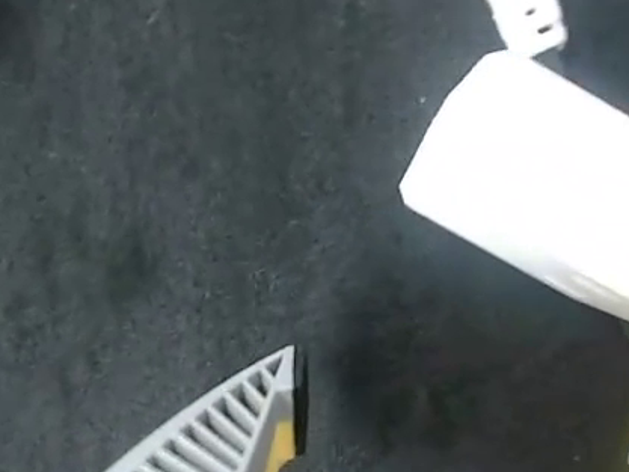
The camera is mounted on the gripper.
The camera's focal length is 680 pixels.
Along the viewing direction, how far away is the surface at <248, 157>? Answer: 136 mm
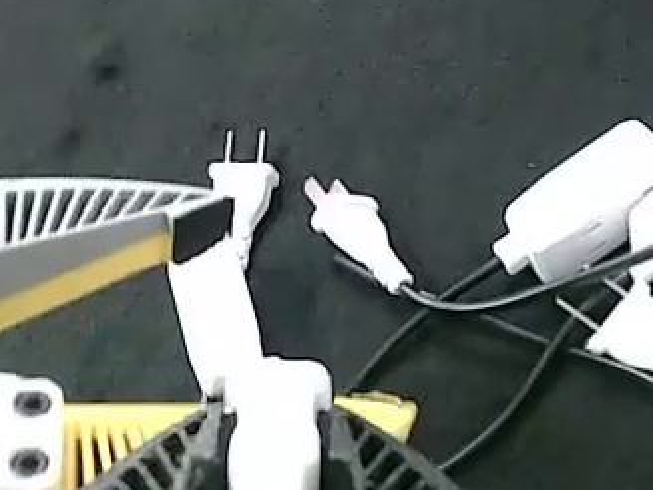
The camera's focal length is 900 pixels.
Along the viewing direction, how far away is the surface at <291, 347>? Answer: 294 mm
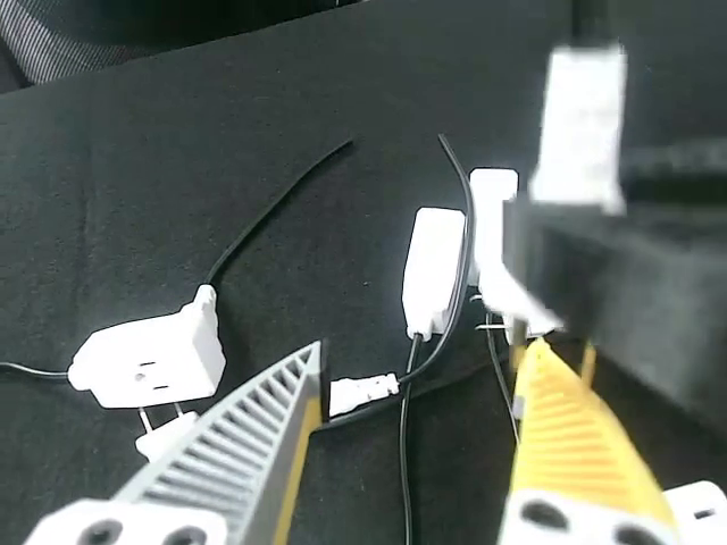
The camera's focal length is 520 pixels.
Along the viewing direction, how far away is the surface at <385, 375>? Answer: 221 mm
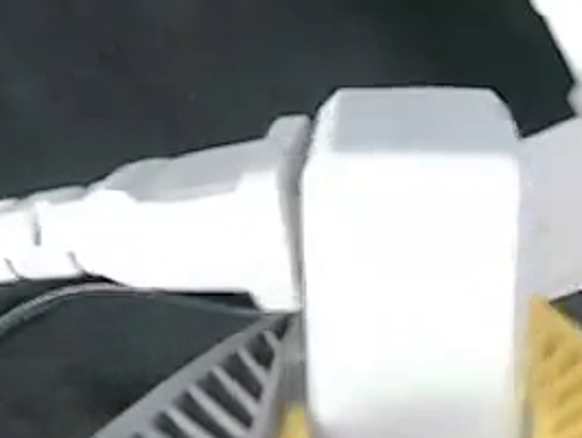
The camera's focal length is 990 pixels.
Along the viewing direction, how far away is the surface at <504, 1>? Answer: 152 mm
